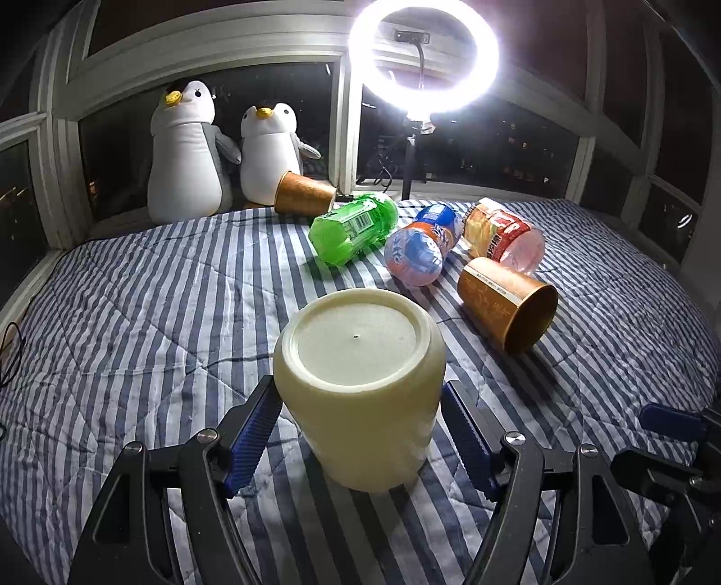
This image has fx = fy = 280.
is the surface at 256,493 closer than 6 cm to the camera
no
Is the surface at 453,457 further back in the scene than the striped quilt located at 134,315?
no
Which lies at a shorter distance from the camera: the surface at 427,237 or the surface at 219,374?
the surface at 219,374
How far is the striped quilt located at 134,315 located from the surface at 453,457, in centimeters?
33.7 cm
how far behind the surface at 555,270, depth-wise, is the surface at 358,164, in centimeters?
21.2 cm
